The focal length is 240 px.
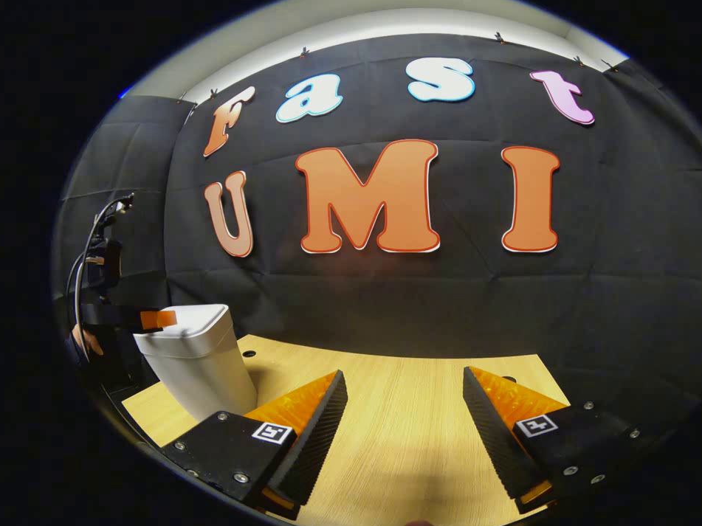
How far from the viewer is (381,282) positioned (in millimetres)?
596

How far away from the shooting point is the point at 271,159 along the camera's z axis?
0.630 metres

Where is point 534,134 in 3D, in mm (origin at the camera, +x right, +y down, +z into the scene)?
(426, -377, 364)

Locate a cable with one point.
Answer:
(78, 284)

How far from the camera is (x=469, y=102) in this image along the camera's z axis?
1.339 ft

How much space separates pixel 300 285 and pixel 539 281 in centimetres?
66.3

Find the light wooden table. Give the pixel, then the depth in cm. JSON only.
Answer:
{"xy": [401, 440], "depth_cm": 32.9}

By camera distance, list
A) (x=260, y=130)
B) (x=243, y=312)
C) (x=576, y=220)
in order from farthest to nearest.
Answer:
(x=243, y=312)
(x=260, y=130)
(x=576, y=220)

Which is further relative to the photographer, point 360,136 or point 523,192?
point 360,136

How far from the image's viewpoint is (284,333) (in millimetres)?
784

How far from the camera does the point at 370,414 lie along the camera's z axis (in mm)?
425

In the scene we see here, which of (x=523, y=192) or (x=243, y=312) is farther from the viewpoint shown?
(x=243, y=312)

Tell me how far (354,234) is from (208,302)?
2.326ft

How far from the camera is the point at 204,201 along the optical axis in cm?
74.6

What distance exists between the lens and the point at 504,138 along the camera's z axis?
0.399 metres

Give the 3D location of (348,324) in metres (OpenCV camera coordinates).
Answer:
(-0.013, 0.204, 0.674)

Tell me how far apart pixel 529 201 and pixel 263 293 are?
0.830m

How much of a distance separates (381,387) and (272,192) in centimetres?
68.2

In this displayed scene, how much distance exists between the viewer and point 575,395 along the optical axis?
443 mm
